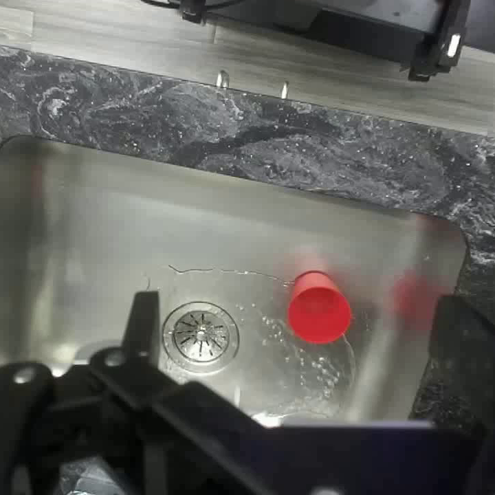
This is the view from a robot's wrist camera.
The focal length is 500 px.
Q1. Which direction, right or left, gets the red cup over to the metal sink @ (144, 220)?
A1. Left

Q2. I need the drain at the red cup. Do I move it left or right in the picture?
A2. Right

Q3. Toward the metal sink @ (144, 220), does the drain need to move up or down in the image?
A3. Up

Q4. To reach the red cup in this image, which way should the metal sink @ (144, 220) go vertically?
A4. Down

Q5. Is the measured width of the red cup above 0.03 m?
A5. Yes

